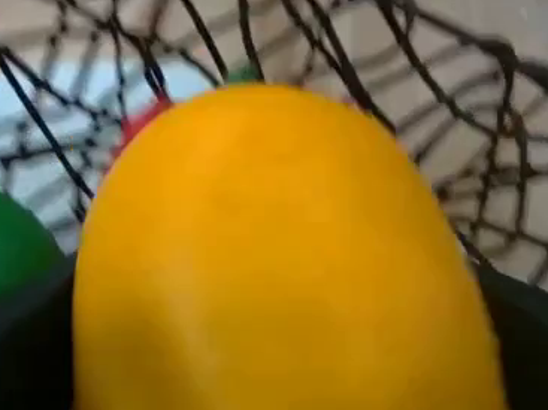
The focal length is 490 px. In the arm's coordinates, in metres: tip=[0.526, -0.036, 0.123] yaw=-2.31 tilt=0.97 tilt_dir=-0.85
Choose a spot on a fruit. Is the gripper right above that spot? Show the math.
Fruit: pixel (281, 321)
Spot straight below the gripper: (265, 270)
Gap right in the picture ≈ -0.007 m, ignoring height (the point only appears right of the landing spot because of the viewpoint)
Gap up in the picture ≈ -0.024 m
Picture right, in the arm's axes = (cos(yaw), sin(yaw)) = (cos(-2.31), sin(-2.31)) = (-0.674, -0.739)
Picture up, in the arm's axes = (-sin(yaw), cos(yaw)) = (0.739, -0.674)
Move = gap right × picture right + gap up × picture up = -0.007 × (-0.674, -0.739) + (-0.024) × (0.739, -0.674) = (-0.013, 0.021) m
Target = tip + move = (0.526, -0.036) + (-0.013, 0.021) = (0.513, -0.015) m
Distance to move = √((-0.013)² + 0.021²) = 0.025 m
Lined up (within 0.02 m)? 0.025 ≥ 0.02, so no
